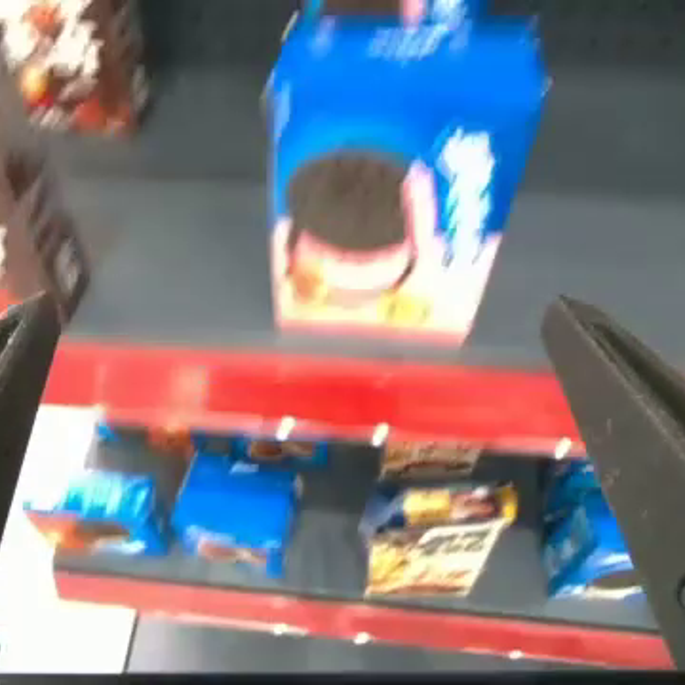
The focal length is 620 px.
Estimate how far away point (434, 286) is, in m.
0.277
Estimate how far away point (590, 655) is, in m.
0.595
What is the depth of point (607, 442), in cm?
10.1
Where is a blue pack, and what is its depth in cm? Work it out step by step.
Position in the image: (236, 505)
Edges: (177, 501), (292, 527)
Apparent span = √((292 − 177)² + (527 − 501)²) = 118 px
Real span ≈ 11.2 cm
Distance = focal length × real span / apparent span = 620 × 11.2 / 118 = 58.8 cm
